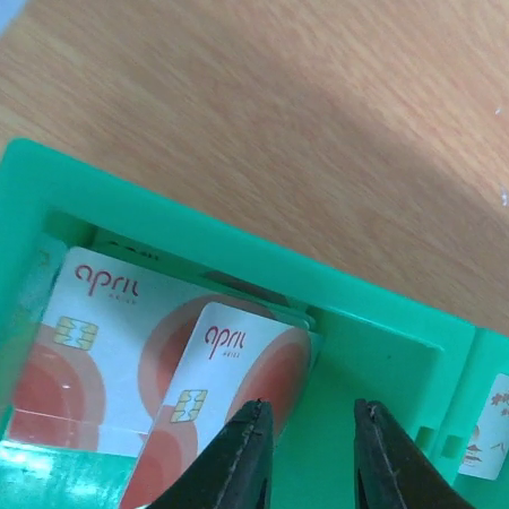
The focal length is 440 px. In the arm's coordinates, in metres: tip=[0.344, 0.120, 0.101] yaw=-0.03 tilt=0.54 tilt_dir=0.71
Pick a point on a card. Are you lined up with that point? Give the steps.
Card: pixel (493, 432)
Going straight down, the gripper lands at: (246, 354)
Offset right in the image ~ 0.129 m
Offset up in the image ~ -0.058 m
Image right, in the arm's axes = (cos(yaw), sin(yaw)) = (cos(-0.03), sin(-0.03)) = (1.000, -0.030)
Image up, in the arm's axes = (-sin(yaw), cos(yaw)) = (0.030, 1.000)
Move = offset right * image right + offset up * image up = 0.129 * (1.000, -0.030) + (-0.058) * (0.030, 1.000) = (0.127, -0.062) m
Target = tip + move = (0.344, 0.120) + (0.127, -0.062) = (0.471, 0.058) m
Length of the move = sqrt(0.127**2 + (-0.062)**2) = 0.141 m
Lined up (within 0.02 m)? 0.141 >= 0.02, so no
